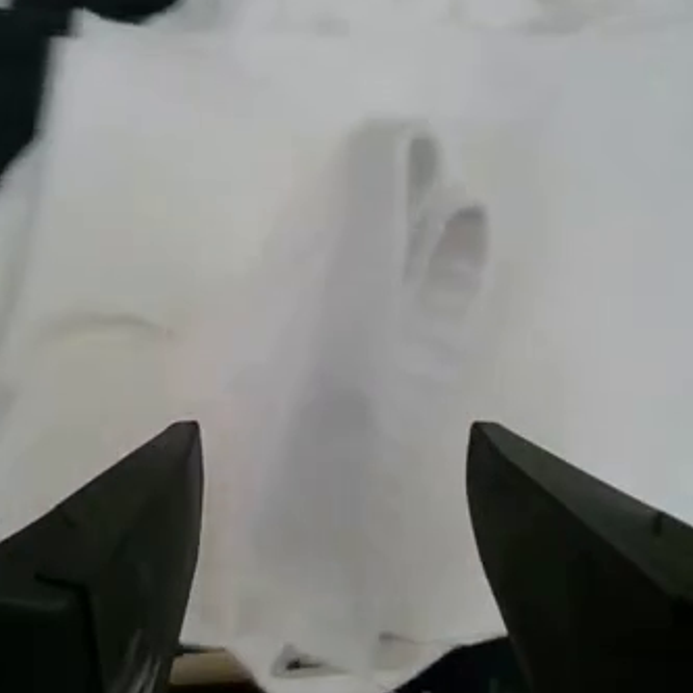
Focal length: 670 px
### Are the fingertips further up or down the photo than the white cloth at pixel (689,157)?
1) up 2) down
2) down

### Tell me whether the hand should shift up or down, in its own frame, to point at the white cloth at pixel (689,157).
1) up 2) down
1) up

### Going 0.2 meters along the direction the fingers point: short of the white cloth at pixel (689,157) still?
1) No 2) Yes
1) No

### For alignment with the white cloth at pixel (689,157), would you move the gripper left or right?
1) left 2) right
2) right

